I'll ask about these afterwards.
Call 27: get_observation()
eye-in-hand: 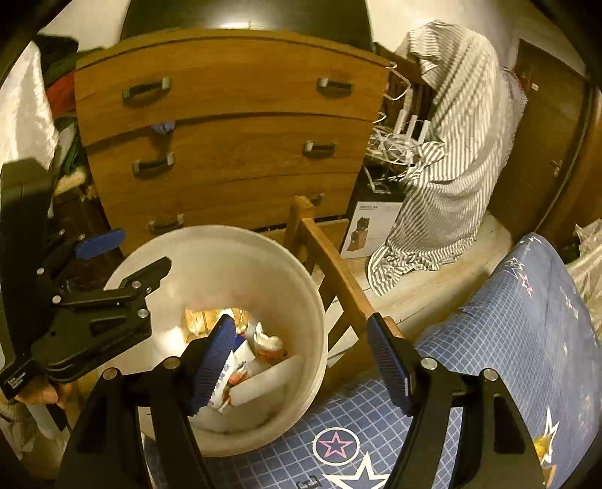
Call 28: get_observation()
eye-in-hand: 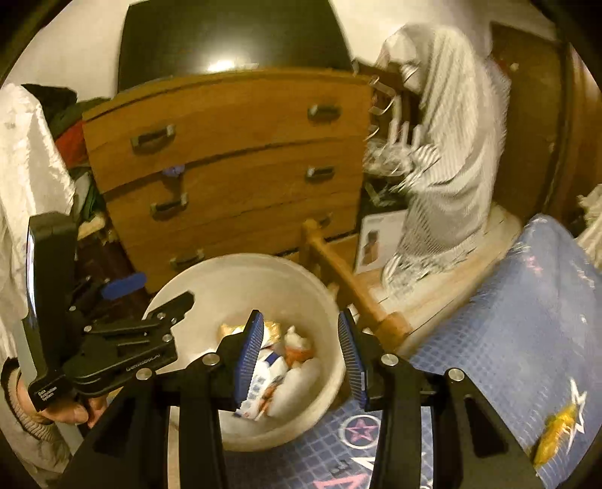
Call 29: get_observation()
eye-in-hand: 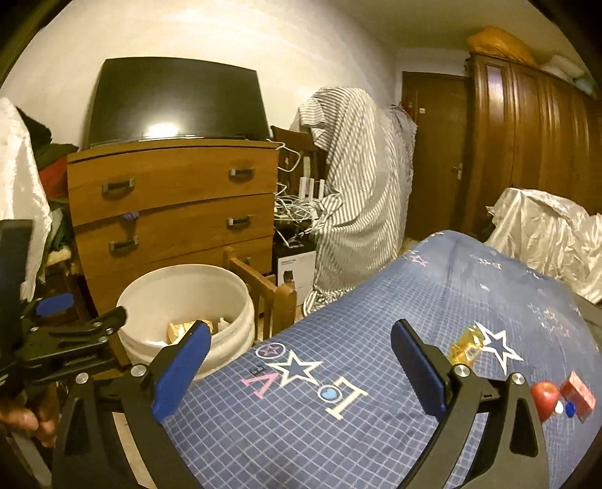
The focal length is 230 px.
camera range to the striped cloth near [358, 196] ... 130.6 cm
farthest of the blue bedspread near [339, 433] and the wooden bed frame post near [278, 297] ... The wooden bed frame post
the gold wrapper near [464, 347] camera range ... 28.1 cm
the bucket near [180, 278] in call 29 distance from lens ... 45.1 cm
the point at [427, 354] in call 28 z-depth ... 24.5 cm
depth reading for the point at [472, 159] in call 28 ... 89.9 cm
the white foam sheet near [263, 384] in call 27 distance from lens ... 24.9 cm
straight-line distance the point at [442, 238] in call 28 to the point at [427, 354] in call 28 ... 99.1 cm
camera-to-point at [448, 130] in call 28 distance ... 82.3 cm
